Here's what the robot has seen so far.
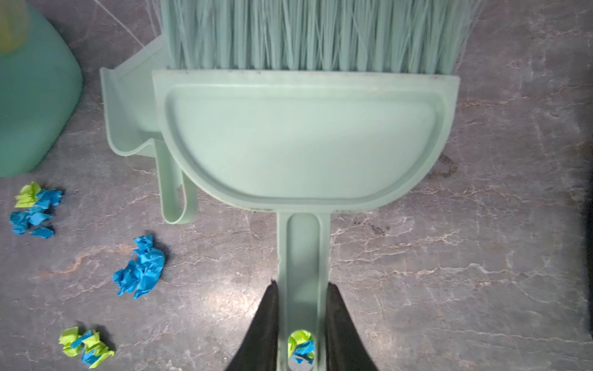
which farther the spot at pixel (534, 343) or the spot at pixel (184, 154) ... The spot at pixel (534, 343).
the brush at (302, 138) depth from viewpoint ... 8.5 cm.
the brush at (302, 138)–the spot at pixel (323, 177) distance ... 1.7 cm.
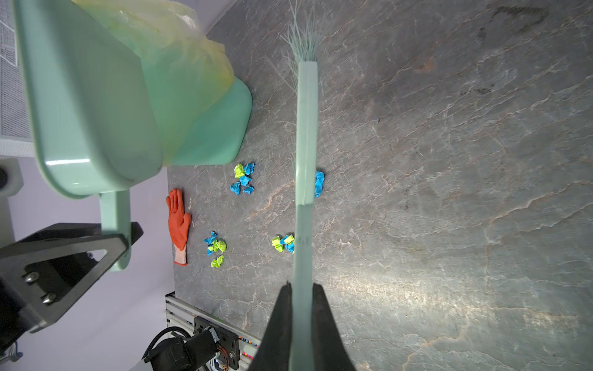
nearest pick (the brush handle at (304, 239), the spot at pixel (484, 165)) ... The brush handle at (304, 239).
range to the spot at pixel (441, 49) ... 24.4 cm.
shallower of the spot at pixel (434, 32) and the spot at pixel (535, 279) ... The spot at pixel (535, 279).
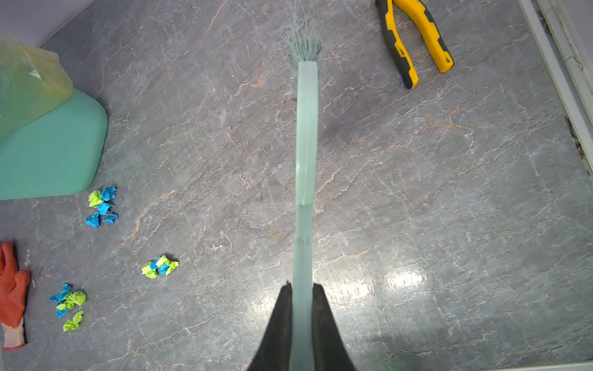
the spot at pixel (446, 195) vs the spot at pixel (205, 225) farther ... The spot at pixel (205, 225).
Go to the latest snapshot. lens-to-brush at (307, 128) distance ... 9.7 cm.
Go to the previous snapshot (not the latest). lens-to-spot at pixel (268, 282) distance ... 42.4 cm.
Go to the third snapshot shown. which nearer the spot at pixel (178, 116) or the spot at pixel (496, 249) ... The spot at pixel (496, 249).
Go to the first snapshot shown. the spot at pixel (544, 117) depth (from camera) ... 14.7 cm.
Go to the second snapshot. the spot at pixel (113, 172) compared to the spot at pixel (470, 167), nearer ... The spot at pixel (113, 172).
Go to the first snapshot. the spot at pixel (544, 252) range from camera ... 14.4 cm.
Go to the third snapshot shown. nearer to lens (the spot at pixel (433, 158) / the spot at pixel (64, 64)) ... The spot at pixel (433, 158).
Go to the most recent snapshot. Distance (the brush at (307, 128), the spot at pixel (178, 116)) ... 34.1 cm.
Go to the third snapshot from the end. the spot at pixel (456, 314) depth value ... 15.5 cm.
